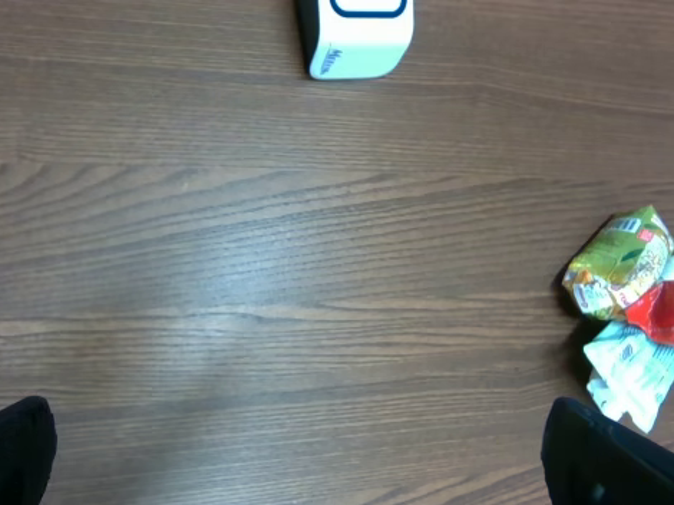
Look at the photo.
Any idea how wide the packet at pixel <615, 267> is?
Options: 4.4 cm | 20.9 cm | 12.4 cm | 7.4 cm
7.4 cm
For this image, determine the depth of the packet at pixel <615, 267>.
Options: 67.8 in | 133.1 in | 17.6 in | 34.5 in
17.6 in
